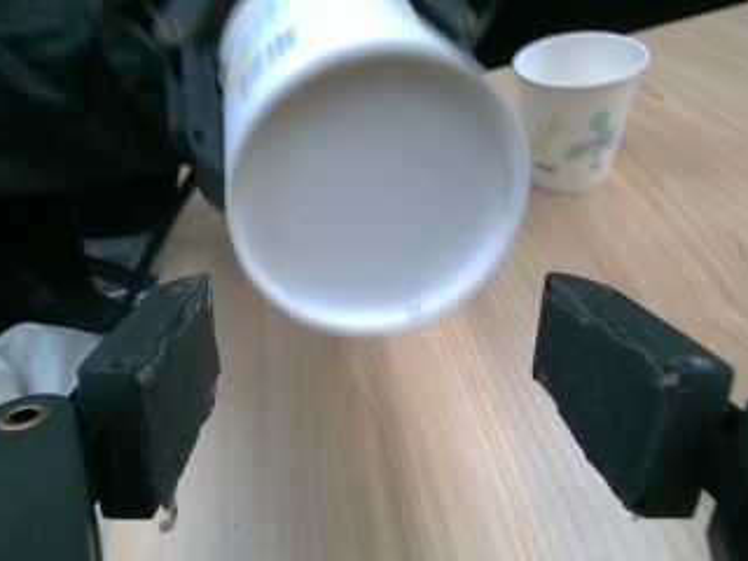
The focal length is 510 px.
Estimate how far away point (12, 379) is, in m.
0.29
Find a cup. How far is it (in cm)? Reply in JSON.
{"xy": [578, 68], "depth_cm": 32.5}
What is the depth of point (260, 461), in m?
0.24
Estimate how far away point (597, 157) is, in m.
0.31
